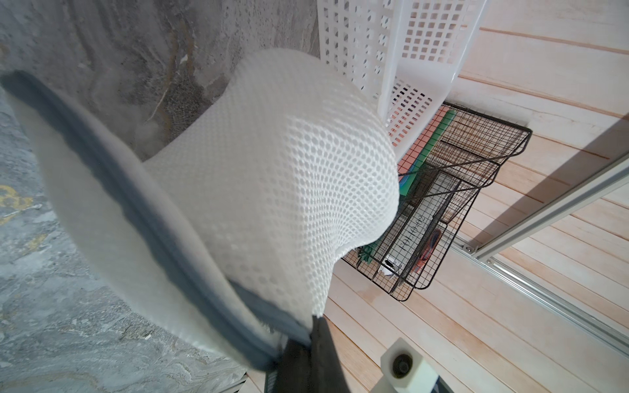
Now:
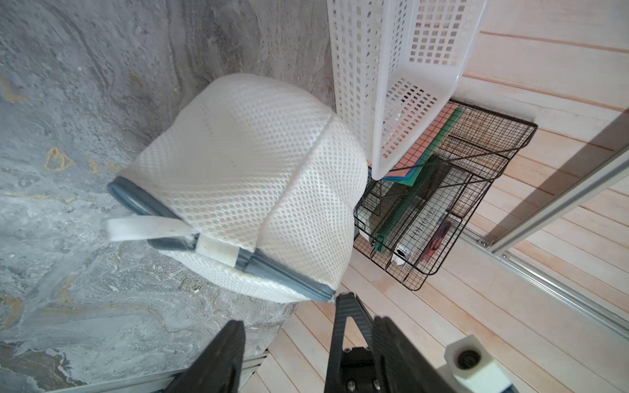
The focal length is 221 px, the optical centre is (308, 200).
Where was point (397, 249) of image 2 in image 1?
[385, 259]
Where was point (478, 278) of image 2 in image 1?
[464, 284]
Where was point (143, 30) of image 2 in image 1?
out of view
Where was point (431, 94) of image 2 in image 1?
[426, 94]
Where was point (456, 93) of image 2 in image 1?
[449, 94]
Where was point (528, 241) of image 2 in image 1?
[513, 248]
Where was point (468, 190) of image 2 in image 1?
[457, 197]
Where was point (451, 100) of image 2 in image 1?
[444, 102]
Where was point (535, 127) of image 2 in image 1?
[529, 132]
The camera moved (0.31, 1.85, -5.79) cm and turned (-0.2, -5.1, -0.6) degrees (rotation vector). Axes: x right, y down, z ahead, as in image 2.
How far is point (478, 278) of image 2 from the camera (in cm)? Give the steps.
In image 1: (464, 284)
Lens distortion: small
Without the rotation = (464, 284) rotated by (0.2, 5.1, 0.6) degrees = (494, 291)
Parallax in x = 494 - 478 = 16 px
Pixels from centre = 494 - 308 = 186 px
Depth = (focal length * move right - pixels from centre * move ahead) / parallax = (221 * 0.31 - 186 * (-5.79)) / 16 = (68.51 - (-1076.94)) / 16 = 1145.45 / 16 = 71.6 cm
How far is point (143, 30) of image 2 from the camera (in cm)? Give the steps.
In image 1: out of view, so can't triangulate
Depth by eye ≈ 15.3 cm
